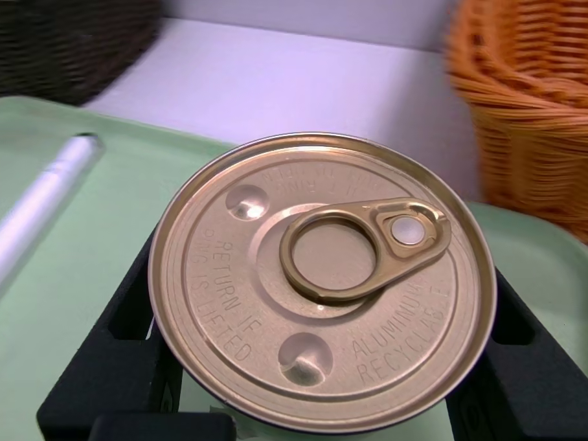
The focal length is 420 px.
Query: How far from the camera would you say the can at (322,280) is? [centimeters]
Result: approx. 8 centimeters
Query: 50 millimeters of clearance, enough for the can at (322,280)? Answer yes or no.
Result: no
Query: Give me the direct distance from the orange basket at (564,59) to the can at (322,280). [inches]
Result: approx. 11 inches
